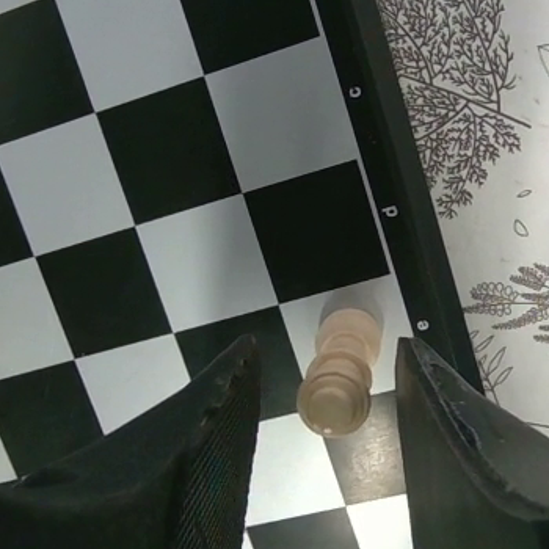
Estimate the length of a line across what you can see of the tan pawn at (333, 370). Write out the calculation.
Actual size: about 1.4 cm
Edge pixels: (311, 363), (371, 382)
Size in pixels = sqrt((371 - 311)^2 + (382 - 363)^2) = 63 px
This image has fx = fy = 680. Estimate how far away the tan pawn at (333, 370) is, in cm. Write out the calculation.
Distance = focal length * actual size / size in pixels = 680 * 1.4 / 63 = 15.1 cm
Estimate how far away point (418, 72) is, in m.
0.184
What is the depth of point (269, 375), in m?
0.190
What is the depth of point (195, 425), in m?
0.090
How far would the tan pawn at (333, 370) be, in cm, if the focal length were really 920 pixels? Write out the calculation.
Distance = focal length * actual size / size in pixels = 920 * 1.4 / 63 = 20.4 cm
